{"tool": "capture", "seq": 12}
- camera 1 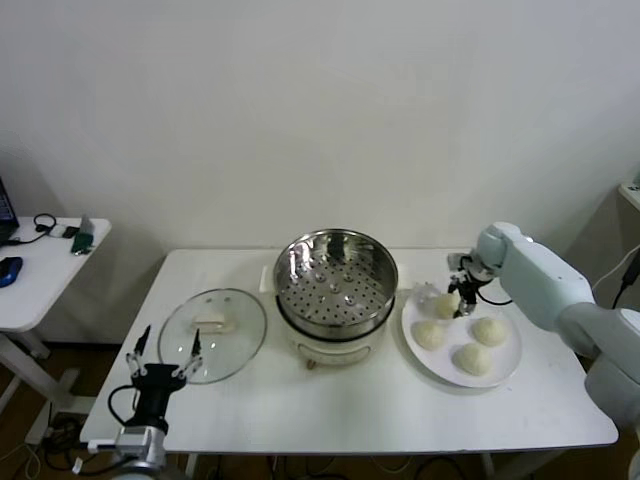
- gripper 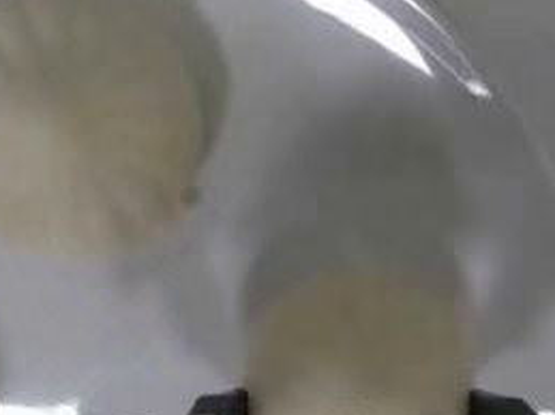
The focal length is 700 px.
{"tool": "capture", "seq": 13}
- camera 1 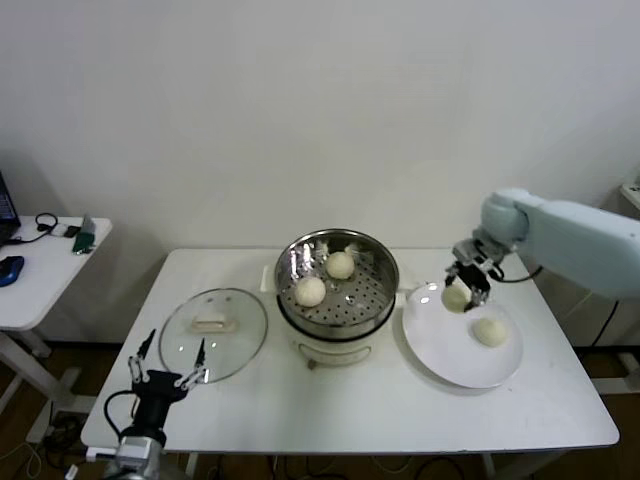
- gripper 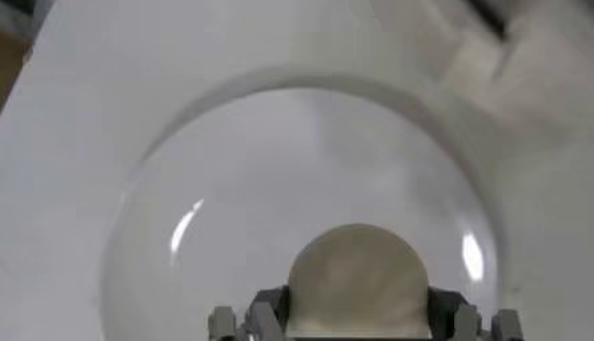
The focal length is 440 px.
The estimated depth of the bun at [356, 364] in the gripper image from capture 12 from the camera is 21.7 centimetres.
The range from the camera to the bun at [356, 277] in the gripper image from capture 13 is 20.9 centimetres.
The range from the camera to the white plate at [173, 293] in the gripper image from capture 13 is 36.1 centimetres.
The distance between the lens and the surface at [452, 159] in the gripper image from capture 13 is 33.7 centimetres.
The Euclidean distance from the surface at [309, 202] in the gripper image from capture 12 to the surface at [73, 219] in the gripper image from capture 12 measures 7.7 centimetres.
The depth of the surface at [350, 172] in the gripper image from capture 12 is 23.4 centimetres.
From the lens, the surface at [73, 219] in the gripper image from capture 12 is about 23.1 centimetres away.
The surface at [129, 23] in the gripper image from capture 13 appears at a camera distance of 35.9 centimetres.
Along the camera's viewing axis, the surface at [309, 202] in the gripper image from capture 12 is 23.6 centimetres out.
